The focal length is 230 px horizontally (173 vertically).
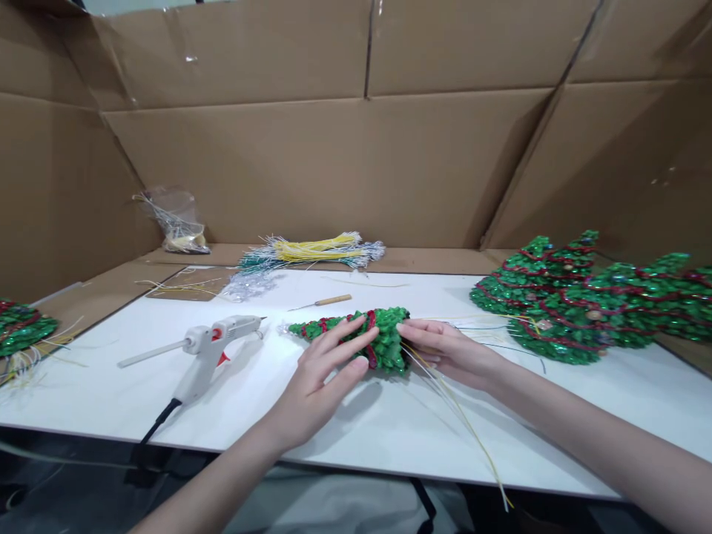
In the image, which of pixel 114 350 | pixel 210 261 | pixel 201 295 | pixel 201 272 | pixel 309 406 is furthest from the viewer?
pixel 210 261

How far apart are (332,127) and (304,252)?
367mm

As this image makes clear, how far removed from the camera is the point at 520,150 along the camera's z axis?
1.837ft

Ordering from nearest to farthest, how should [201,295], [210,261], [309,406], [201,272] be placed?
[309,406] < [201,295] < [201,272] < [210,261]

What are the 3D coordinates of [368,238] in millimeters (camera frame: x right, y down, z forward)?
(30, -106, 665)

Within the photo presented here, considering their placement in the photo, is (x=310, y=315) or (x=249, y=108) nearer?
(x=310, y=315)

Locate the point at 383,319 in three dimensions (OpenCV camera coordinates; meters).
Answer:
(0.029, 0.080, 0.277)

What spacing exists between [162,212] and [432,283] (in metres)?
0.77

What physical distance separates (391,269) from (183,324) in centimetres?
44.4

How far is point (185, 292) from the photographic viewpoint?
16.73 inches

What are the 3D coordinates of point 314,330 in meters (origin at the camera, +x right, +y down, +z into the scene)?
(-0.059, 0.115, 0.313)

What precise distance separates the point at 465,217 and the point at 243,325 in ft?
2.05

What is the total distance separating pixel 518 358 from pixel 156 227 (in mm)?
908

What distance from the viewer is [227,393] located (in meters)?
0.26

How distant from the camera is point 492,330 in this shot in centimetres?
39.0

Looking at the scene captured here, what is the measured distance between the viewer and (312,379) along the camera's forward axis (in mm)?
204

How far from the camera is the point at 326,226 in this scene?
0.65 m

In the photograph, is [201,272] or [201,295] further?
[201,272]

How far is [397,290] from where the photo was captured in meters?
0.49

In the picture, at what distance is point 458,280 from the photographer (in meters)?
0.55

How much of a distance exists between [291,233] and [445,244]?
44.0cm

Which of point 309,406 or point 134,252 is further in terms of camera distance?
point 134,252

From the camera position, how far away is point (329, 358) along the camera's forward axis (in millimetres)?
220
